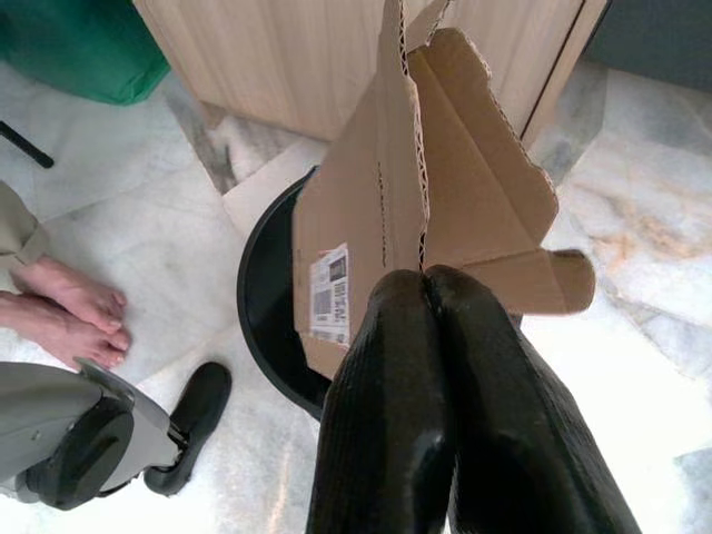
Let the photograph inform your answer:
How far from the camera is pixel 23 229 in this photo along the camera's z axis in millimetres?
637

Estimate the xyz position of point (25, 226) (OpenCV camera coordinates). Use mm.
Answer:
(-467, -57, 638)

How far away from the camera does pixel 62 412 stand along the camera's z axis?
30.0cm

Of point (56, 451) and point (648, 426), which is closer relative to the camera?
point (56, 451)

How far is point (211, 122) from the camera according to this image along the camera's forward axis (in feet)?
2.85

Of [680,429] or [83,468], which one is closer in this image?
[83,468]

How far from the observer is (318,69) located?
0.59 m

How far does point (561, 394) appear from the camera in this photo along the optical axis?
0.06 m

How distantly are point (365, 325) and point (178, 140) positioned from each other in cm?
91.3

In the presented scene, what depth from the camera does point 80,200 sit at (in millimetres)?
854

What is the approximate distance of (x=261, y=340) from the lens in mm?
474

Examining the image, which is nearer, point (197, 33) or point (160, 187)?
point (197, 33)

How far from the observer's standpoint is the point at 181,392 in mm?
703

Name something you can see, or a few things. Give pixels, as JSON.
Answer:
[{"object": "bin", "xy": [264, 323]}]

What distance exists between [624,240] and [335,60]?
0.55 m

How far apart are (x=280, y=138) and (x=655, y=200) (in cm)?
67.2

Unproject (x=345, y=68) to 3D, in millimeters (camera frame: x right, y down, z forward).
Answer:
(-12, -249, 566)

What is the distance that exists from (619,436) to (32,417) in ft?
2.29
